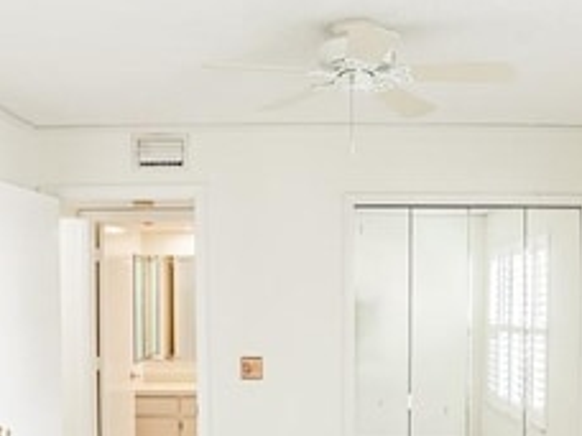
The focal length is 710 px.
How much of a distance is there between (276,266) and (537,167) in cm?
154

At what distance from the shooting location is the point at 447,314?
386 cm

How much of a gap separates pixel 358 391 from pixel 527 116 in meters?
1.72

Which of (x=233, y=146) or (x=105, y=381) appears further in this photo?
(x=105, y=381)

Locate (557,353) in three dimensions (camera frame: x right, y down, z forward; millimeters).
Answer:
(1513, 773, 3845)

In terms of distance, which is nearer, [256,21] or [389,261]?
[256,21]

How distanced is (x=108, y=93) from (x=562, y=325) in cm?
268

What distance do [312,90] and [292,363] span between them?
172 cm

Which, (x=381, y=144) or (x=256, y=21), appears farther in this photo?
(x=381, y=144)

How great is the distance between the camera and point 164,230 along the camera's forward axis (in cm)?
633

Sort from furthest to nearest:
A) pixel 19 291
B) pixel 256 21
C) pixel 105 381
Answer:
1. pixel 105 381
2. pixel 19 291
3. pixel 256 21

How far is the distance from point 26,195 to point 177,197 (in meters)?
0.79

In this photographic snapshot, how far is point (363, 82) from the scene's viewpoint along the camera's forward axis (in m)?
2.59

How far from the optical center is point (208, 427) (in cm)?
386

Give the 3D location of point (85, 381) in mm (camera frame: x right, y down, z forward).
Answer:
(-1412, 1154, 4860)

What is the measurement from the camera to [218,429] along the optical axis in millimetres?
3853

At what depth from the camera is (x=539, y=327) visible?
3.85 metres

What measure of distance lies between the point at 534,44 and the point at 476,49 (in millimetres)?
213

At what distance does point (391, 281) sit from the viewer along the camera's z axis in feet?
12.8

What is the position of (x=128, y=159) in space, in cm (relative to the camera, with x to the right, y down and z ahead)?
(-89, -30, 408)

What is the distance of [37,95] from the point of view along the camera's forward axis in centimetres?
350

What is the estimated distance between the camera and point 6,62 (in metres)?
3.01

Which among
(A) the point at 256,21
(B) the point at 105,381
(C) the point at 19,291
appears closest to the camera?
(A) the point at 256,21
